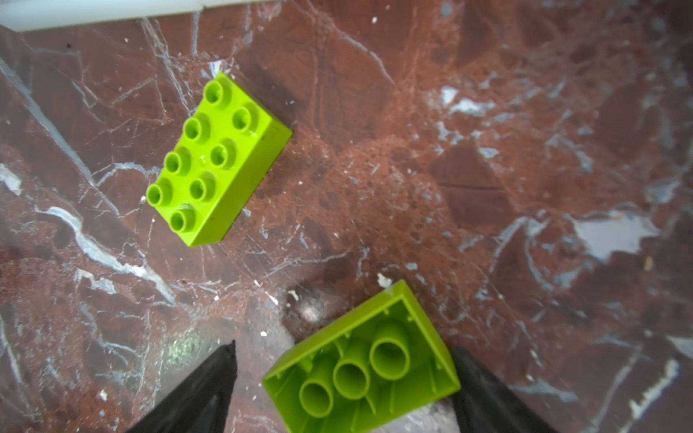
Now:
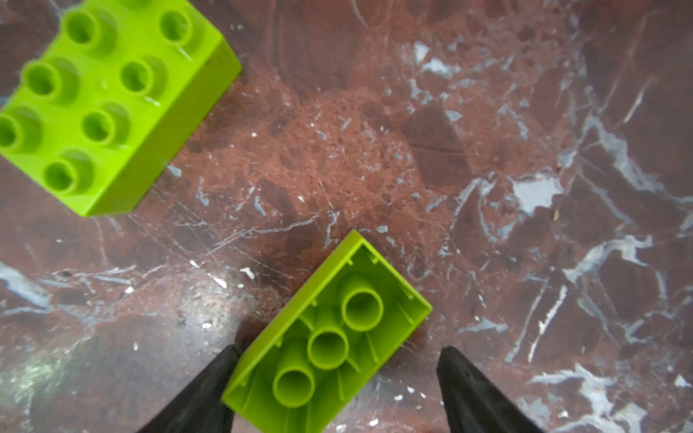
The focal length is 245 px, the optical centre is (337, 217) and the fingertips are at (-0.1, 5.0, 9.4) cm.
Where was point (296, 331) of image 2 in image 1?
[329, 349]
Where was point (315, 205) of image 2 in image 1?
[347, 241]
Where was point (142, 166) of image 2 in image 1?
[223, 212]
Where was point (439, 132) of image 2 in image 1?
[472, 171]
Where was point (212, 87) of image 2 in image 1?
[268, 152]
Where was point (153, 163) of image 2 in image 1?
[232, 208]
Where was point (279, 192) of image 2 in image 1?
[319, 229]
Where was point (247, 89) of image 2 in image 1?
[296, 148]
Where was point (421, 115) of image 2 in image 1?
[451, 155]
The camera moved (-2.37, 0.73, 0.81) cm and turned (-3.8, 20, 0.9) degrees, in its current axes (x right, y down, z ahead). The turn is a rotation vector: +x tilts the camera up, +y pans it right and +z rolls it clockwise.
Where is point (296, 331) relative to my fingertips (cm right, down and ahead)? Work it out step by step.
Match in image 1: (329, 349)
Lens distortion: small
Without the rotation = (329, 349) rotated by (3.8, -20, -0.9) degrees = (243, 338)
Disparity in x = 243 - 296 = -53 px
Pixels from centre = 243 - 337 = -94 px
Depth = (focal length * move right - pixels from centre * move ahead) / disparity = (245 * (-2.37) - (-94) * 0.81) / (-53) = (-580.65 - (-76.14)) / (-53) = -504.51 / (-53) = 9.5 cm
Right of the camera: about -1.6 cm
Down from the camera: about 4.1 cm
Offset = (right, down, depth) - fingertips = (-1.6, 4.1, 9.5) - (-0.1, 5.0, 9.4) = (-1.5, -0.9, 0.1) cm
Would closing now pinch that exact spot? maybe
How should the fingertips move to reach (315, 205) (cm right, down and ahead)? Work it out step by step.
Match in image 1: (347, 241)
Lens distortion: small
Without the rotation = (347, 241) rotated by (3.8, -20, -0.9) degrees = (259, 226)
Disparity in x = 259 - 315 = -56 px
Pixels from centre = 259 - 337 = -78 px
Depth = (focal length * move right - pixels from centre * move ahead) / disparity = (245 * (-2.37) - (-78) * 0.81) / (-56) = (-580.65 - (-63.18)) / (-56) = -517.47 / (-56) = 9.2 cm
Right of the camera = (x - centre x) * depth / focal length = (315 - 337) * 9.2 / 245 = -0.8 cm
Down from the camera = (y - centre y) * depth / focal length = (205 - 217) * 9.2 / 245 = -0.5 cm
Offset = (right, down, depth) - fingertips = (-0.8, -0.5, 9.2) - (-0.1, 5.0, 9.4) = (-0.7, -5.5, -0.2) cm
Would closing now pinch that exact spot? no
